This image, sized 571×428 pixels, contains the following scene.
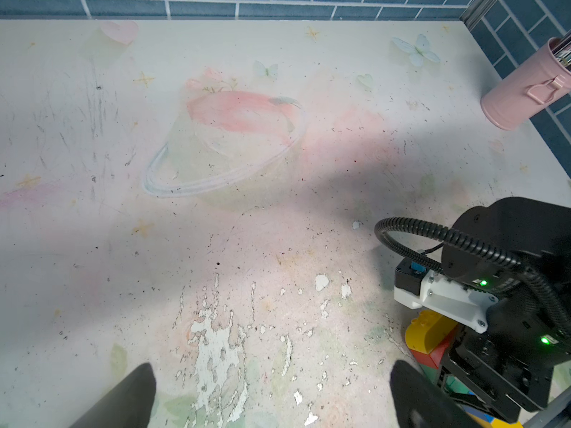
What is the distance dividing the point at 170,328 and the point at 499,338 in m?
0.309

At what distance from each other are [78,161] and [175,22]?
286 millimetres

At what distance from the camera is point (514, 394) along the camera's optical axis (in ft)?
0.670

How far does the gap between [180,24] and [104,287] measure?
1.365 ft

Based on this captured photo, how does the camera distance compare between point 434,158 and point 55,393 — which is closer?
point 55,393

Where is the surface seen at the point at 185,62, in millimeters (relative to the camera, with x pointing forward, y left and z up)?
(391, 162, 225)

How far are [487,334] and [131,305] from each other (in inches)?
13.58

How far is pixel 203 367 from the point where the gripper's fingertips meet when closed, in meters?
0.196

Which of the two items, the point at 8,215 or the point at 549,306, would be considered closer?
the point at 549,306

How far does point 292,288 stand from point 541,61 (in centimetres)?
58.8

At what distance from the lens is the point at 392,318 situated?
0.320 metres

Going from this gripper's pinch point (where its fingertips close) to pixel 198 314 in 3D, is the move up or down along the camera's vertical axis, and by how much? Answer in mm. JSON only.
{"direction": "down", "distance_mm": 49}

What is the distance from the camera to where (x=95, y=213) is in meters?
0.270

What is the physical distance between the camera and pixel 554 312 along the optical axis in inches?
6.11

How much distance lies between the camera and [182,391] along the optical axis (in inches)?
9.02

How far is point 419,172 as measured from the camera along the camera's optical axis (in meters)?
0.430

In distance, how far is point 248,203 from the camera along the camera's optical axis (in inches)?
12.77

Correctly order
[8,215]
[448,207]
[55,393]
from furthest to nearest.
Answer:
[448,207] > [8,215] > [55,393]

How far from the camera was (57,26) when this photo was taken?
359 millimetres

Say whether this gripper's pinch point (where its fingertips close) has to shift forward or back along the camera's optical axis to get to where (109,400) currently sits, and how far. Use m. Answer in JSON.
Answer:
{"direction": "back", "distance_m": 0.025}

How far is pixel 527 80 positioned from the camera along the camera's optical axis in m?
0.492

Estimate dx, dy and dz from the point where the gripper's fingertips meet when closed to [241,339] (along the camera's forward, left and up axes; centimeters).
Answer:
(16.9, 4.5, -7.6)

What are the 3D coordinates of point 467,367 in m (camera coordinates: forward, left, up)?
(0.230, -0.172, -0.137)

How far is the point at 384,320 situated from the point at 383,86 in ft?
1.337

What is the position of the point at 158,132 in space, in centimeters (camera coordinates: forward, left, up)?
(33.1, 17.8, 10.5)

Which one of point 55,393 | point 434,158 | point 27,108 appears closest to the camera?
point 55,393
